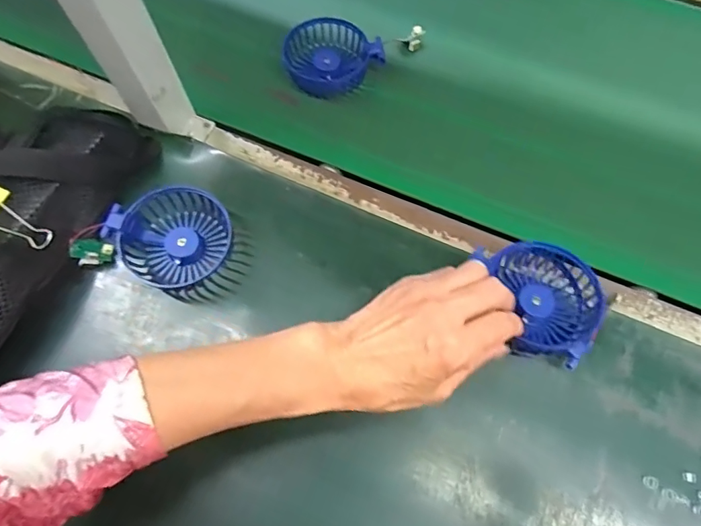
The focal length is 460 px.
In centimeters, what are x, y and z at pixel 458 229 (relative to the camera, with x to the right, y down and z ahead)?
(10.2, -3.1, 42.4)

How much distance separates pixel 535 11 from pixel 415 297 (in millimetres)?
659

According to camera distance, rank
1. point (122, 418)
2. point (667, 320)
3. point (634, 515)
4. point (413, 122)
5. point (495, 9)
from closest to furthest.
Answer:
point (122, 418), point (634, 515), point (667, 320), point (495, 9), point (413, 122)

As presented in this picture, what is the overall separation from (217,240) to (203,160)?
0.287 ft

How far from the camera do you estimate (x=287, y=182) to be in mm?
444

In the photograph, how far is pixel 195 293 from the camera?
0.418 meters

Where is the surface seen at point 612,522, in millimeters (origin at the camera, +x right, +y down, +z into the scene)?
(196, 193, 334)

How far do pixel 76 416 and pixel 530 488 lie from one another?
315 millimetres

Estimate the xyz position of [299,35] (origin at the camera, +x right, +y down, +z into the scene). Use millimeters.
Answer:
(-53, -241, 492)

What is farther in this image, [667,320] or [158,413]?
[667,320]

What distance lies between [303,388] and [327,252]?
16.4cm

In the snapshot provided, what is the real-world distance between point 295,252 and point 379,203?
0.302 feet

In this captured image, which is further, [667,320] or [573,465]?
[667,320]

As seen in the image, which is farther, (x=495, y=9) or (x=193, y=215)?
(x=495, y=9)

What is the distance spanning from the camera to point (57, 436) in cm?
24.9

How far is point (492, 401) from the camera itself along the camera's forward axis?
1.261 ft

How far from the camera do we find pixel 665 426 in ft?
1.166

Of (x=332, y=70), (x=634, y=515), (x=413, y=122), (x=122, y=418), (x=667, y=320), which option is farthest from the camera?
(x=413, y=122)

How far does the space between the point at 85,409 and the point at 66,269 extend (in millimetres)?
192

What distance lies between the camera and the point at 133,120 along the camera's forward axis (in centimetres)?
44.6

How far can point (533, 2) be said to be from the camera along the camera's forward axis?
71.1 centimetres

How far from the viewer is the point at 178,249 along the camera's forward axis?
0.403 meters

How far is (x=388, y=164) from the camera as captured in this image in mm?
834
